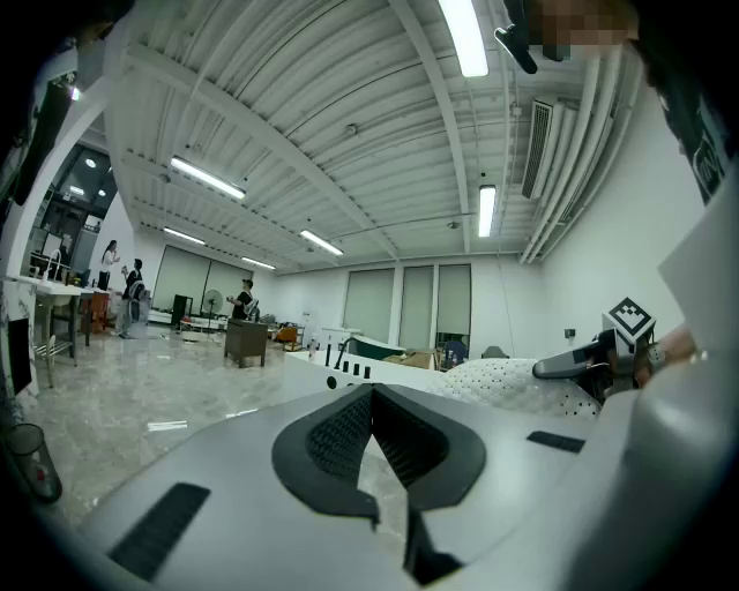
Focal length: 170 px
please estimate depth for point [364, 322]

4.79 meters.

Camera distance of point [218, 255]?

4.65 meters.

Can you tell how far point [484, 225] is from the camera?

2.28 meters.

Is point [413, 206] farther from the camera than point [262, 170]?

Yes.

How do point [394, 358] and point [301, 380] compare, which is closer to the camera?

Point [301, 380].

